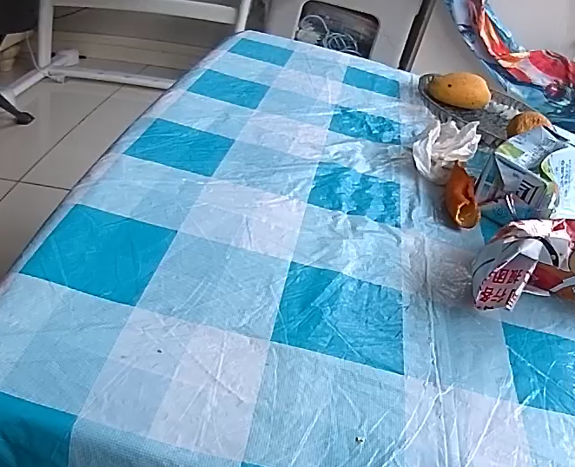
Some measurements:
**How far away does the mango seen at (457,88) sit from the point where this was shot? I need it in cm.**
47.6cm

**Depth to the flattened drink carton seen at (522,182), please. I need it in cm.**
30.5cm

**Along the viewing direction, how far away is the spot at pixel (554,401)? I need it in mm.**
204mm

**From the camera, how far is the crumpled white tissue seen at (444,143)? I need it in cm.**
35.1cm

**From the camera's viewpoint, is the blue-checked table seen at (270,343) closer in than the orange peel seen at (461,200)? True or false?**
true

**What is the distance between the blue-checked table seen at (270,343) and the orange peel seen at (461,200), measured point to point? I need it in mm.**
170mm

